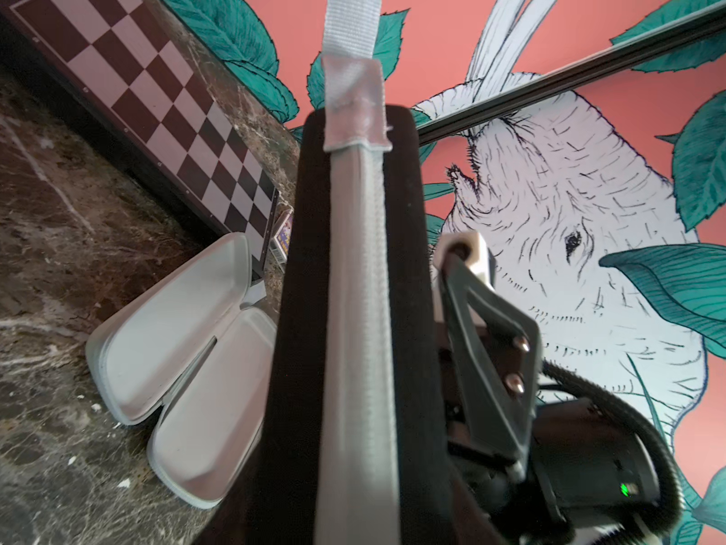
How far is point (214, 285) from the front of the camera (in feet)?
0.913

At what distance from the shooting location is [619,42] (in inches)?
24.63

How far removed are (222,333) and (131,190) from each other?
147mm

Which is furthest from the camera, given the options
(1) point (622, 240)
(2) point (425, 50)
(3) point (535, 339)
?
(1) point (622, 240)

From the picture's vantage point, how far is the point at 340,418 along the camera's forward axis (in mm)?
66

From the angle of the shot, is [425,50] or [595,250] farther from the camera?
[595,250]

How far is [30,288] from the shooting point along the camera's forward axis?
6.64 inches

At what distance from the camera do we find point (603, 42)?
0.617 meters

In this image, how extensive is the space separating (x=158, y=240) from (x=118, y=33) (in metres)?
0.161

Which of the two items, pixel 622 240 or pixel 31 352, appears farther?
pixel 622 240

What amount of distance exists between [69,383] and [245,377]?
0.164 metres

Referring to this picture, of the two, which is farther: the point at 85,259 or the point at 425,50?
the point at 425,50

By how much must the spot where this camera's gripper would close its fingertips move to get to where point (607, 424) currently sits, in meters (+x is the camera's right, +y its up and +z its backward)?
(0.135, -0.026, -0.077)

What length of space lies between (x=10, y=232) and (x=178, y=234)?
0.124 m

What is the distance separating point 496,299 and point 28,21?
1.022 ft

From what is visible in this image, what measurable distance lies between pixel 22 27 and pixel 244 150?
21.8cm

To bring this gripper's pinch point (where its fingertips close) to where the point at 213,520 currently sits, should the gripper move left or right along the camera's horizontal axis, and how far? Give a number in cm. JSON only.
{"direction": "left", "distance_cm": 2.4}

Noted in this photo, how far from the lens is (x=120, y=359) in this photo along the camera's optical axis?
0.574ft

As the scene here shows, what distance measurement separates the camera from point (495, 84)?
2.178ft

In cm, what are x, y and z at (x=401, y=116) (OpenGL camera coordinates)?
(1.2, 4.6, -9.6)

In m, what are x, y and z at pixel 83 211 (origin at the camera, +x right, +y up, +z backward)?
(-0.204, 0.041, -0.205)

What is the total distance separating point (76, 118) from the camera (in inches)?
8.03

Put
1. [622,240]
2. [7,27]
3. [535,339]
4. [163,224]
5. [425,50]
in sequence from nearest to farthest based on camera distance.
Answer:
[535,339], [7,27], [163,224], [425,50], [622,240]

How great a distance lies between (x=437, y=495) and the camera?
2.49 inches

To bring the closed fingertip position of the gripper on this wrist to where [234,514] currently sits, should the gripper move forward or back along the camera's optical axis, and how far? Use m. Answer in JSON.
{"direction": "back", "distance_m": 0.032}

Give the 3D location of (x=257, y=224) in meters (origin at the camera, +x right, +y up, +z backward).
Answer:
(-0.133, 0.056, -0.368)

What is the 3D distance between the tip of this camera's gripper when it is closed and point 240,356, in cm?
26.6
